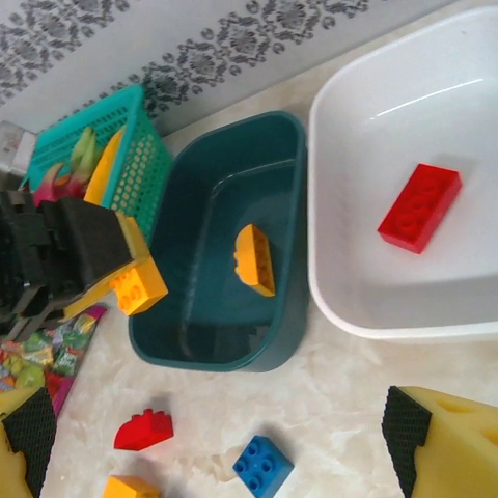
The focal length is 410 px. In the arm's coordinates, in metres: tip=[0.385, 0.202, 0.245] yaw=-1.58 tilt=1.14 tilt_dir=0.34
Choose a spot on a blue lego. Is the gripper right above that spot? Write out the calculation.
Blue lego: at (263, 467)
Going straight down, the gripper lands at: (442, 471)
Offset right in the picture ≈ -0.116 m
Offset up in the picture ≈ 0.008 m
Picture right, in the arm's axes = (cos(yaw), sin(yaw)) = (cos(-1.58), sin(-1.58)) = (-0.009, -1.000)
Picture up, in the arm's axes = (-sin(yaw), cos(yaw)) = (1.000, -0.009)
Move = offset right × picture right + offset up × picture up = -0.116 × (-0.009, -1.000) + 0.008 × (1.000, -0.009) = (0.009, 0.116) m
Target = tip + move = (0.385, 0.202) + (0.009, 0.116) = (0.394, 0.318) m
Length of the move = √(0.009² + 0.116²) = 0.116 m
Lined up (within 0.02 m)? 0.116 ≥ 0.02, so no
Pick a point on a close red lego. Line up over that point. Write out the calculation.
Close red lego: at (429, 194)
Going straight down, the gripper lands at: (442, 471)
Offset right in the picture ≈ 0.047 m (measured in the arm's xy plane; from this camera angle, the point appears left of the landing spot)
Offset up in the picture ≈ 0.178 m
Picture right, in the arm's axes = (cos(yaw), sin(yaw)) = (cos(-1.58), sin(-1.58)) = (-0.009, -1.000)
Picture up, in the arm's axes = (-sin(yaw), cos(yaw)) = (1.000, -0.009)
Move = offset right × picture right + offset up × picture up = 0.047 × (-0.009, -1.000) + 0.178 × (1.000, -0.009) = (0.178, -0.049) m
Target = tip + move = (0.385, 0.202) + (0.178, -0.049) = (0.563, 0.153) m
Length of the move = √(0.178² + (-0.049)²) = 0.185 m
Lined up before the move (within 0.02 m)? 0.185 ≥ 0.02, so no
